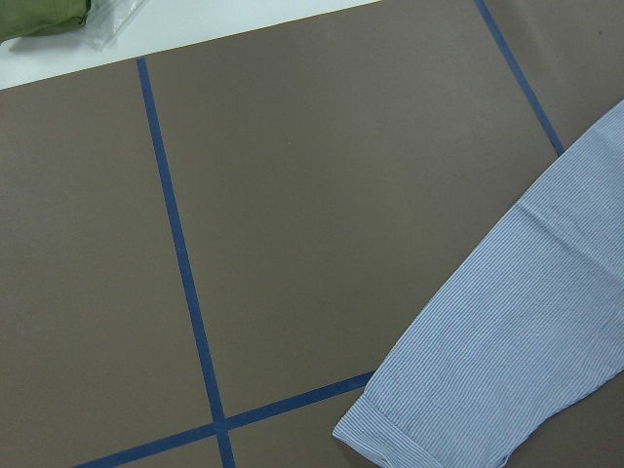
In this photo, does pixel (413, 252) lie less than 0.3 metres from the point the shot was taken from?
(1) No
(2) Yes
1
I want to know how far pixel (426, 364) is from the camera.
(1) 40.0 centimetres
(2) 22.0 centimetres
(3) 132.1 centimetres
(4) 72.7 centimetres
1
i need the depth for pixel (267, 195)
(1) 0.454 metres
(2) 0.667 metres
1
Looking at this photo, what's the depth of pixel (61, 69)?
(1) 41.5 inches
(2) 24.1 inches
2
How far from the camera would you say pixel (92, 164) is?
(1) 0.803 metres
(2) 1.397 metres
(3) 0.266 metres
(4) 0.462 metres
4
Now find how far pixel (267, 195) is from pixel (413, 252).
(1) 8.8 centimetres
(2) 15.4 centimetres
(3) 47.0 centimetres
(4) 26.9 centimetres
2
